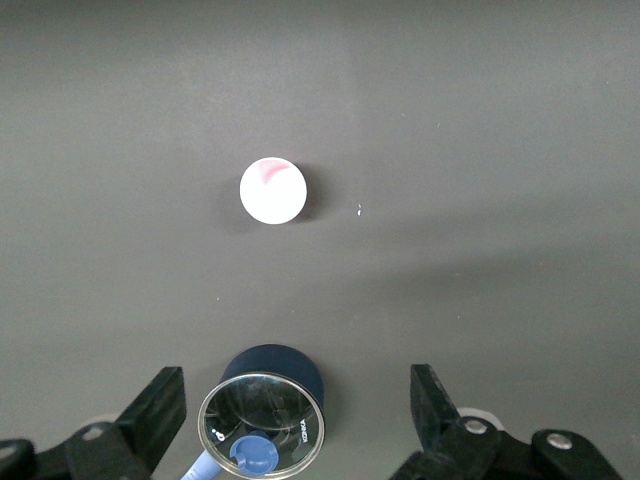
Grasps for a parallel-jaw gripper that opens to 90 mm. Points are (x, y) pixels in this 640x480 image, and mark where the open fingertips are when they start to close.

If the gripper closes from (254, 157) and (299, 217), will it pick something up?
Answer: Yes

